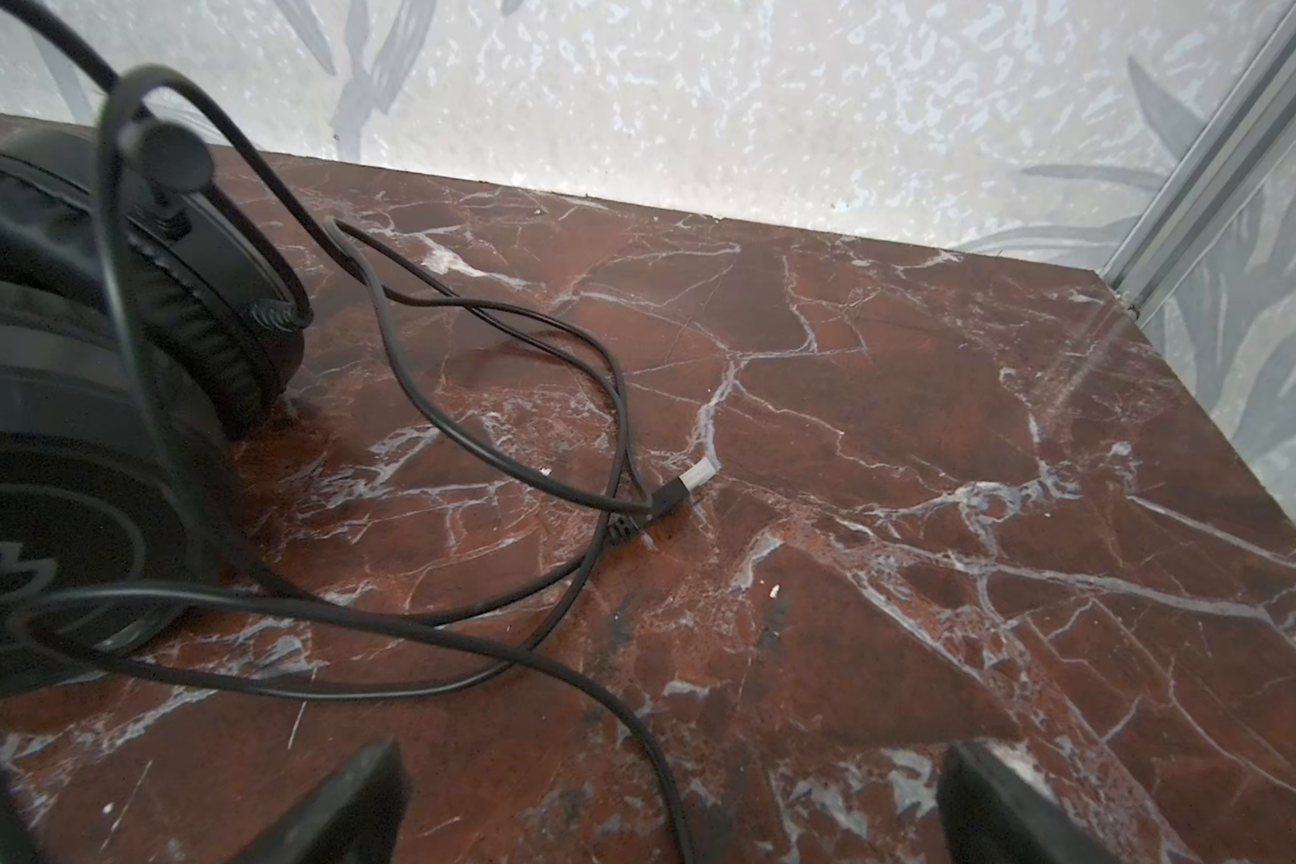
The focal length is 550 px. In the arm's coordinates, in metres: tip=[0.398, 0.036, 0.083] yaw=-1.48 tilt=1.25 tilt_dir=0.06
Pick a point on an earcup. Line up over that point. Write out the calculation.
Earcup: pixel (13, 232)
Spot straight below the gripper: (633, 862)
Gap right in the image ~ -0.159 m
Gap up in the image ~ 0.102 m
Image right, in the arm's axes = (cos(yaw), sin(yaw)) = (cos(-1.48), sin(-1.48)) = (0.091, -0.996)
Image up, in the arm's axes = (-sin(yaw), cos(yaw)) = (0.996, 0.091)
Move = gap right * image right + gap up * image up = -0.159 * (0.091, -0.996) + 0.102 * (0.996, 0.091) = (0.087, 0.168) m
Target = tip + move = (0.398, 0.036) + (0.087, 0.168) = (0.485, 0.204) m
Length of the move = sqrt(0.087**2 + 0.168**2) = 0.189 m
Already lined up (within 0.02 m)? 0.189 >= 0.02, so no
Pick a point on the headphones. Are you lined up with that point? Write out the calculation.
Headphones: pixel (45, 492)
Spot straight below the gripper: (633, 862)
Gap right in the image ~ -0.136 m
Gap up in the image ~ 0.052 m
Image right, in the arm's axes = (cos(yaw), sin(yaw)) = (cos(-1.48), sin(-1.48)) = (0.091, -0.996)
Image up, in the arm's axes = (-sin(yaw), cos(yaw)) = (0.996, 0.091)
Move = gap right * image right + gap up * image up = -0.136 * (0.091, -0.996) + 0.052 * (0.996, 0.091) = (0.039, 0.140) m
Target = tip + move = (0.398, 0.036) + (0.039, 0.140) = (0.437, 0.176) m
Length of the move = sqrt(0.039**2 + 0.140**2) = 0.145 m
Lined up (within 0.02 m)? 0.145 >= 0.02, so no
